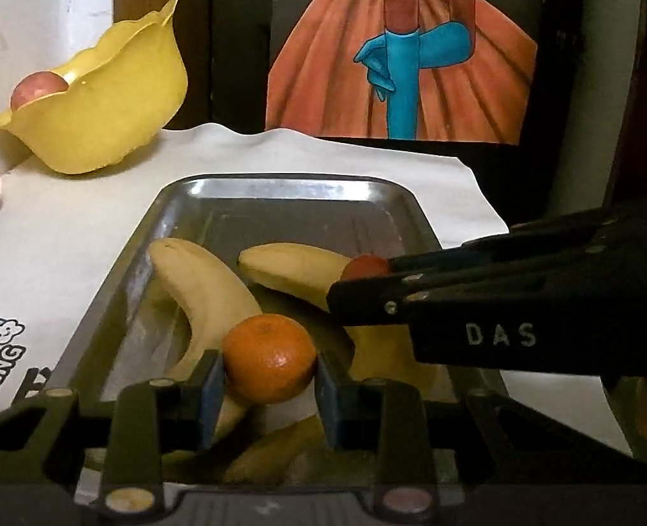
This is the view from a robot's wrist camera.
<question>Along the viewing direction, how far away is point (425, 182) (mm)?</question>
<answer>472 mm</answer>
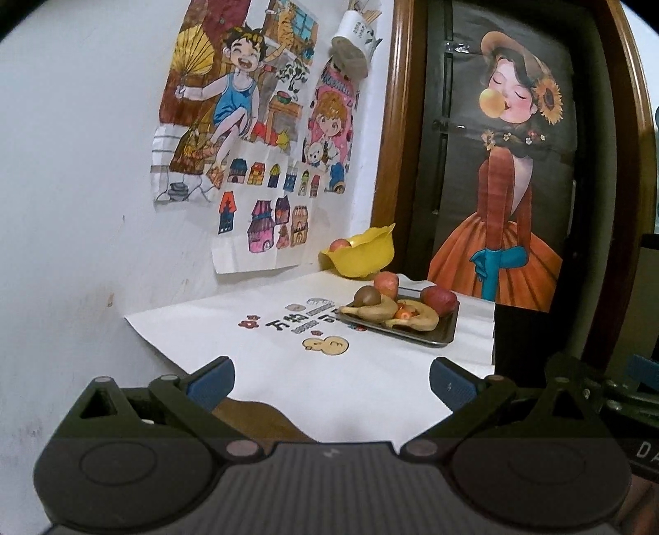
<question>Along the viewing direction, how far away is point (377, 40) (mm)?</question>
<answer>741 mm</answer>
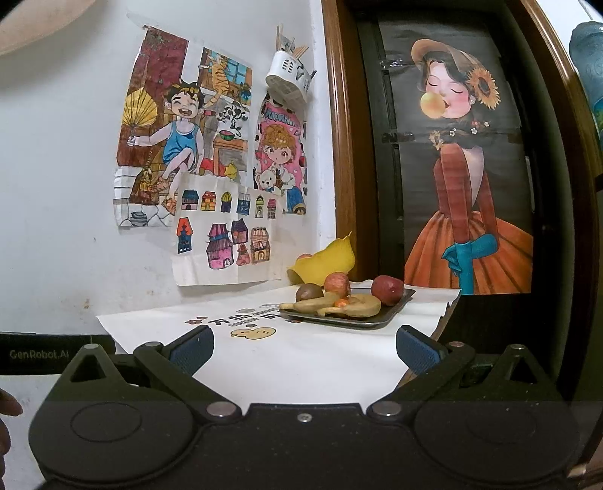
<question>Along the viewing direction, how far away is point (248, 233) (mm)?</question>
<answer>751 mm</answer>
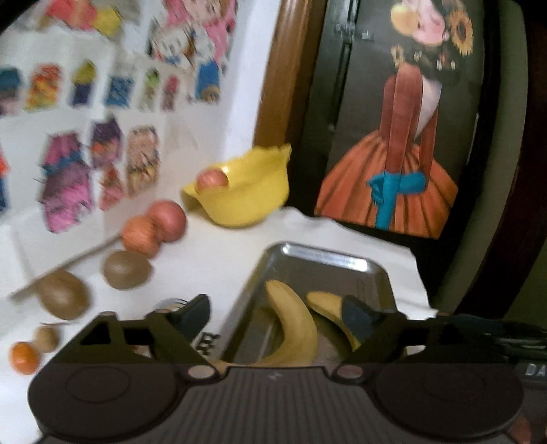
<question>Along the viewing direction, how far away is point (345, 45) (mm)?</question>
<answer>630 mm</answer>
